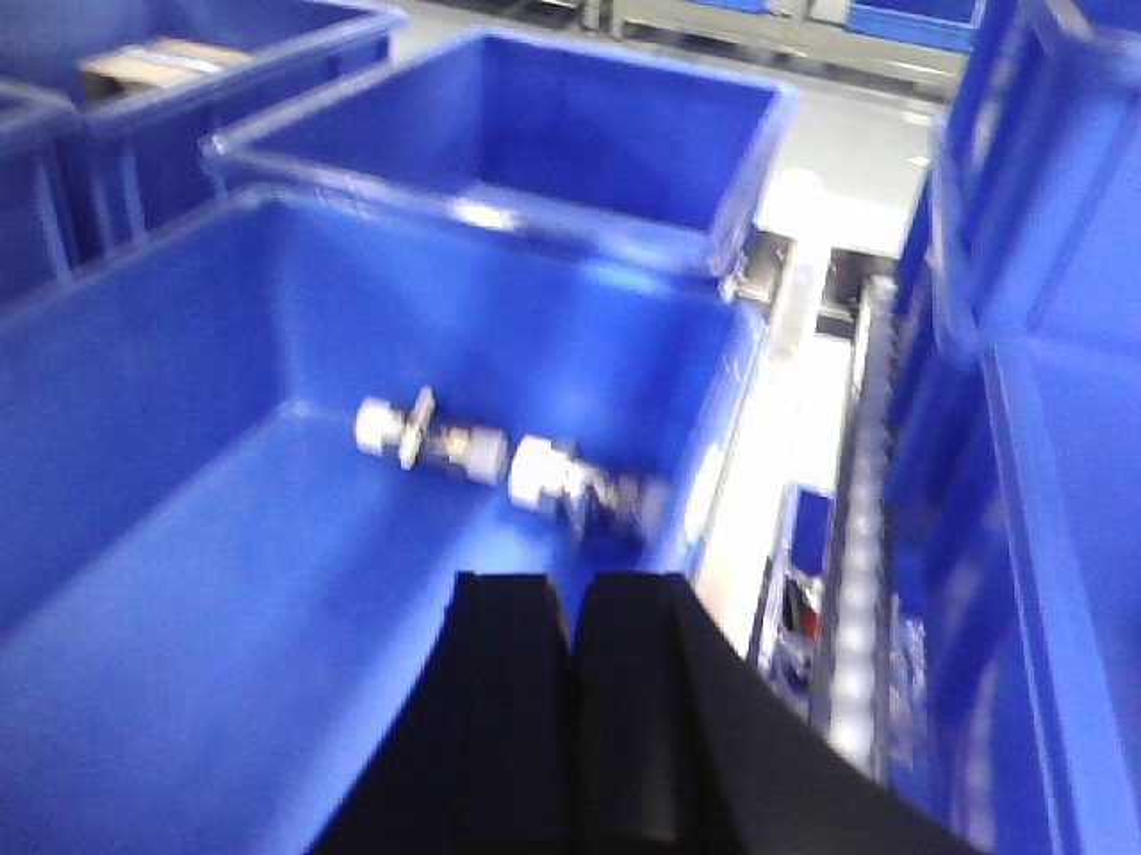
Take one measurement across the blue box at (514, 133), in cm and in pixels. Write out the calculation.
Real span ≈ 36.0 cm
Edges: (310, 94), (763, 182)
Span in the image = √((763 − 310)² + (182 − 94)²) = 461 px
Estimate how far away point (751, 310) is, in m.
0.500
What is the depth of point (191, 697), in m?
0.440
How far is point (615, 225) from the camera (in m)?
0.985
